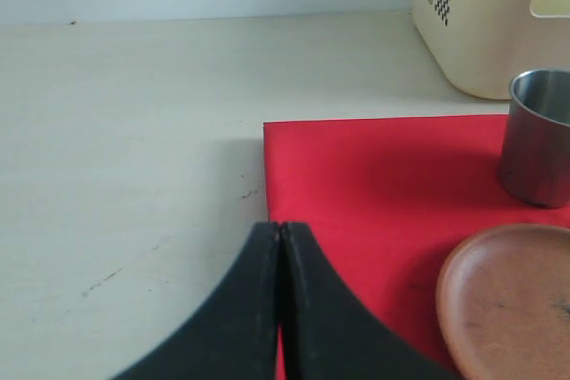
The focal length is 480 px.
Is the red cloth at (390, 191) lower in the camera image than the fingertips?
No.

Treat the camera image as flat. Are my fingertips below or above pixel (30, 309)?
The fingertips appear above pixel (30, 309) in the camera image.

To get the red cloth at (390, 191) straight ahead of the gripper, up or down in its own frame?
In the end effector's frame, the vertical direction toward the red cloth at (390, 191) is down.

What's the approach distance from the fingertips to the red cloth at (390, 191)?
224 mm ahead.

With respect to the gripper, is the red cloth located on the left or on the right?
Going by the photo, right.

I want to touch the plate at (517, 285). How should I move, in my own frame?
139 mm right, 116 mm down and 136 mm forward, gripper frame.

